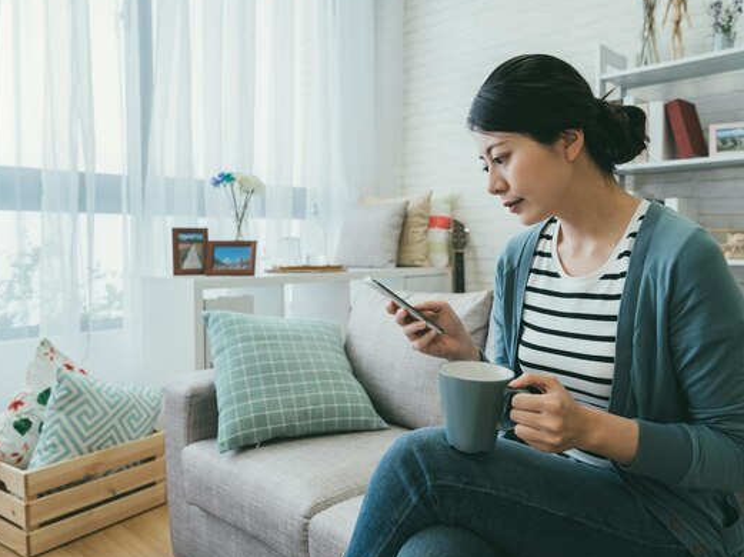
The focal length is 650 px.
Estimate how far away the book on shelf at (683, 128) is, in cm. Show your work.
Opposite edges: (678, 98), (693, 157)
True size ≈ 23.8 cm
Size in the image = √((693 - 678)² + (157 - 98)²) = 61 px
Distance from the camera = focal length × true size / size in the image = 650 × 23.8 / 61 = 253.6 cm
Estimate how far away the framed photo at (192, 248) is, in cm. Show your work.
Opposite edges: (189, 227), (189, 275)
True size ≈ 18.1 cm
Size in the image = 275 - 227 = 48 px
Distance from the camera = focal length × true size / size in the image = 650 × 18.1 / 48 = 245.1 cm
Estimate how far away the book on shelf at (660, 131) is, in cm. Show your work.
Opposite edges: (657, 100), (660, 161)
True size ≈ 24.3 cm
Size in the image = √((660 - 657)² + (161 - 100)²) = 61 px
Distance from the camera = focal length × true size / size in the image = 650 × 24.3 / 61 = 258.9 cm
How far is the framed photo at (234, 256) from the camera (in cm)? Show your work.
Opposite edges: (207, 258), (256, 258)
True size ≈ 19.0 cm
Size in the image = 256 - 207 = 49 px
Distance from the camera = focal length × true size / size in the image = 650 × 19.0 / 49 = 252.0 cm
